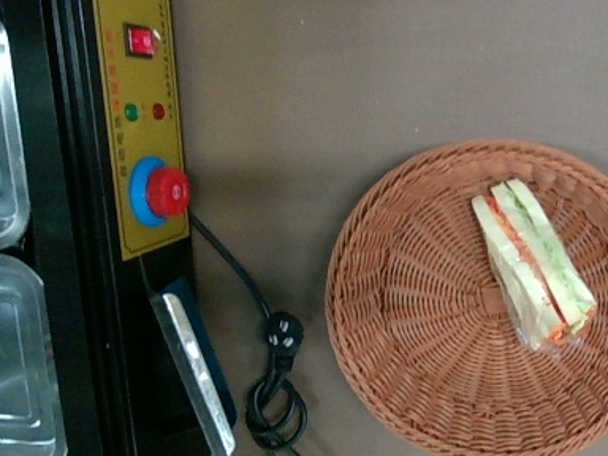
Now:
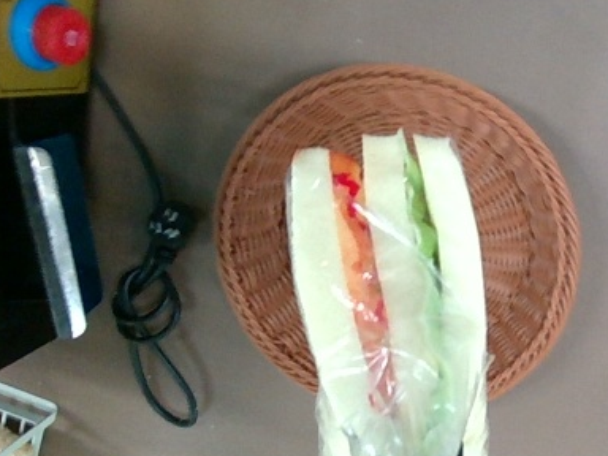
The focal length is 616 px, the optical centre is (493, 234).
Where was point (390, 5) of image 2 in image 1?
[437, 92]
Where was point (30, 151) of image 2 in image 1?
[163, 298]
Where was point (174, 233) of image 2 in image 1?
[290, 342]
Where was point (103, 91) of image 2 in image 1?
[200, 230]
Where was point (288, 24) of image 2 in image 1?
[352, 131]
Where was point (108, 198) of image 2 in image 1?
[222, 325]
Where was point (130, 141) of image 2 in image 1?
[233, 269]
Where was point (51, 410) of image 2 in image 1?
out of view
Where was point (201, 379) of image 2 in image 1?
out of view
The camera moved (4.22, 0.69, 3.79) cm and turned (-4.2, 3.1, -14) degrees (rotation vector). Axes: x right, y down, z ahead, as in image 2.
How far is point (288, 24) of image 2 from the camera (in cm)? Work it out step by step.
Same point in image 1: (352, 131)
Lens distortion: small
Without the rotation = (352, 131) rotated by (4.2, -3.1, 14) degrees = (350, 46)
Parallax in x = 350 − 288 = 62 px
Pixels from centre = 350 − 493 = -143 px
Depth = (focal length × move right − pixels from centre × move ahead) / parallax = (616 × 4.22 − (-143) × 3.79) / 62 = (2599.52 − (-541.97)) / 62 = 3141.49 / 62 = 50.7 cm
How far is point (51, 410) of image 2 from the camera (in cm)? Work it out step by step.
Same point in image 1: out of view, so can't triangulate
Depth ≈ 61.7 cm
